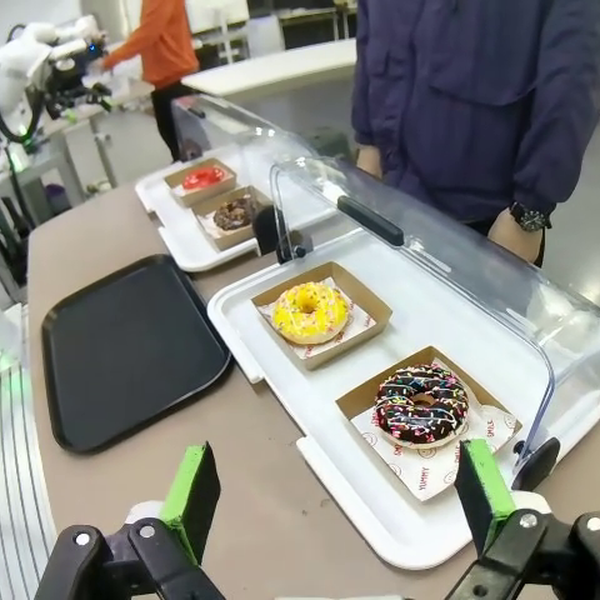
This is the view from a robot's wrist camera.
The yellow donut is roughly 4 inches across.
